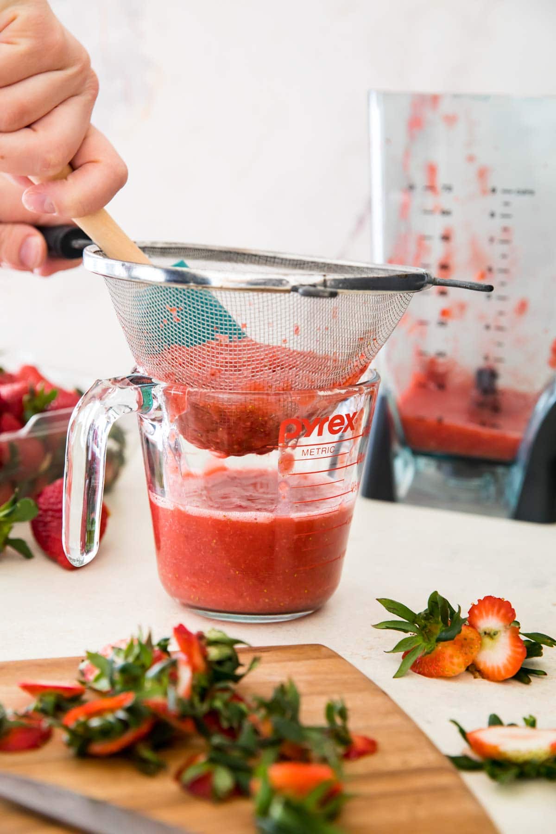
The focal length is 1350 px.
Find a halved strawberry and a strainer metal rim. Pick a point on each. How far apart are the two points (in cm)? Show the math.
Halved strawberry: pixel (432, 638), depth ≈ 65.4 cm
Strainer metal rim: pixel (261, 281), depth ≈ 62.1 cm
Offset in the image plane ≈ 18.9 cm
Depth offset = 65.4 - 62.1 = 3.3 cm
Straight-line distance = √(offset in the image plane² + depth offset²) = √(18.9² + 3.3²) = 19.2 cm
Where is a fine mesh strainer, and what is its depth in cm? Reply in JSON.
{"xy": [257, 313], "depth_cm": 64.9}
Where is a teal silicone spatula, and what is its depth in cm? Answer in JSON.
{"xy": [177, 299], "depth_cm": 64.9}
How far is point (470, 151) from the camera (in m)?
0.833
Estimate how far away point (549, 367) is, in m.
0.858
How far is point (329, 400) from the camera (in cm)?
67.0
